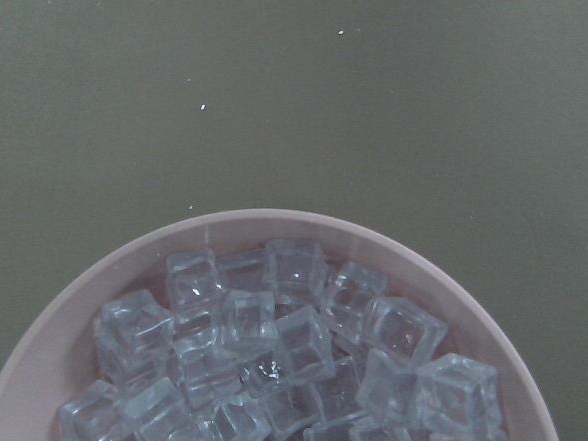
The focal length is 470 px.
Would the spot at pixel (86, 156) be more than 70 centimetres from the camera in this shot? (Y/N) N
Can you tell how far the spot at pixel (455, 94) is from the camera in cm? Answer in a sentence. The z-distance from the camera to the spot at pixel (455, 94) is 27.4 centimetres.
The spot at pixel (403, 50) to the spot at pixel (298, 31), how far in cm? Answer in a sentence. The spot at pixel (403, 50) and the spot at pixel (298, 31) sit about 6.4 centimetres from each other.
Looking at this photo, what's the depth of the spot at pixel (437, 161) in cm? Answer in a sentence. The spot at pixel (437, 161) appears at a camera distance of 26.8 centimetres.
